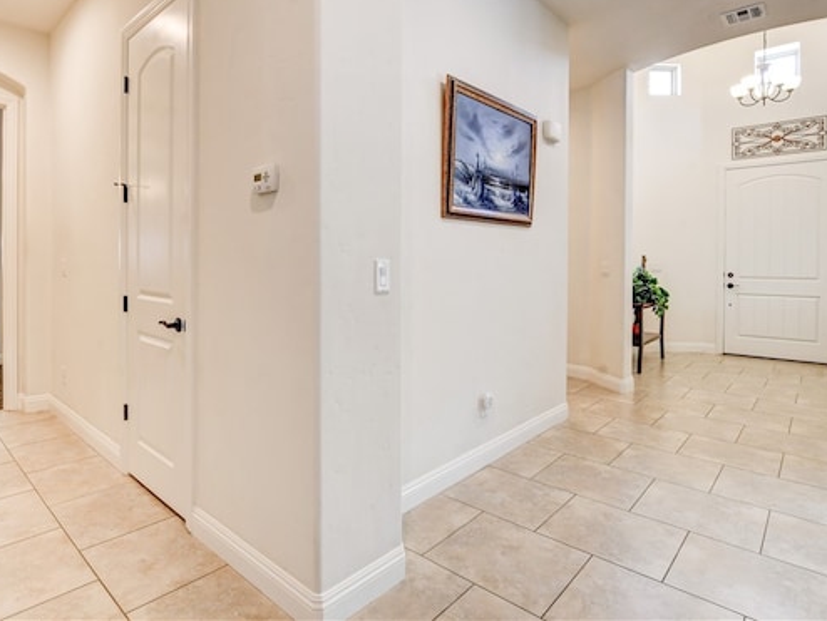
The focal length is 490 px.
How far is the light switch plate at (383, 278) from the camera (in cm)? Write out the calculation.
Opposite edges: (382, 258), (382, 294)
Physical size ≈ 12.8 cm
Apparent size = 294 − 258 = 36 px
Depth = focal length × physical size ÷ apparent size = 490 × 12.8 ÷ 36 = 174.2 cm
